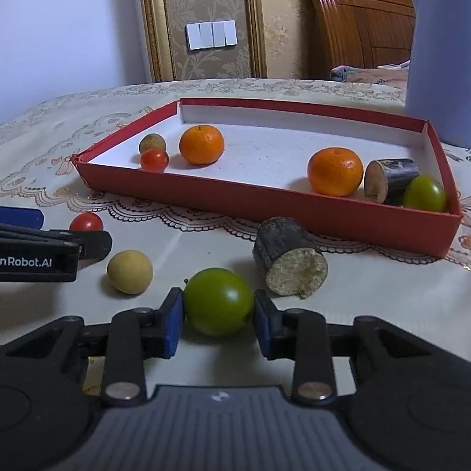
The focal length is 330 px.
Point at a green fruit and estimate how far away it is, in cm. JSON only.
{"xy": [217, 296], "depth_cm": 12.7}
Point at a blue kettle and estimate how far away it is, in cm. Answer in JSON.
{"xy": [458, 76], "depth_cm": 28.8}
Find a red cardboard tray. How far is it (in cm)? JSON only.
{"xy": [268, 189], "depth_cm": 20.5}
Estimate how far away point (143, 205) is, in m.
0.269
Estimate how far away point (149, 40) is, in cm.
88.5
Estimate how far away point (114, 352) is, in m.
0.071
